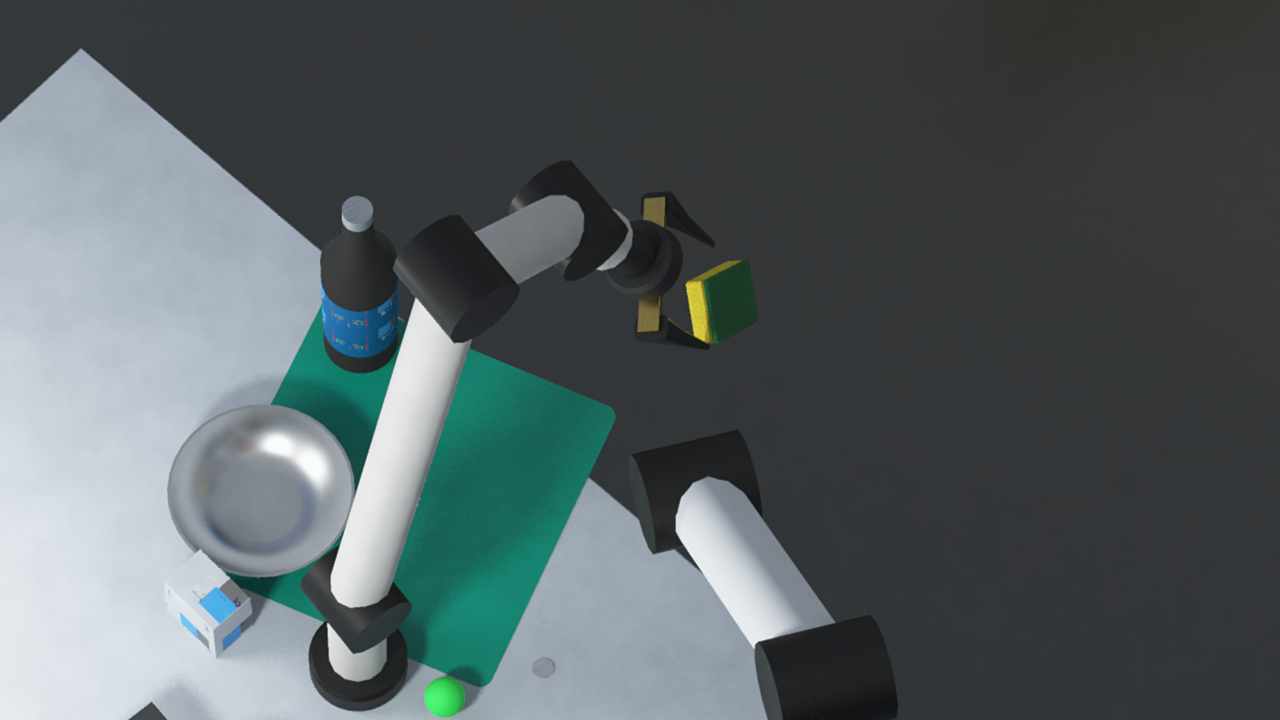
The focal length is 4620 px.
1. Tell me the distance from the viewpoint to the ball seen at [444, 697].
4.50 meters.
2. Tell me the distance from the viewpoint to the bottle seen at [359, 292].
4.51 meters.
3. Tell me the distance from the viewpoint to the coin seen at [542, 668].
4.56 meters.
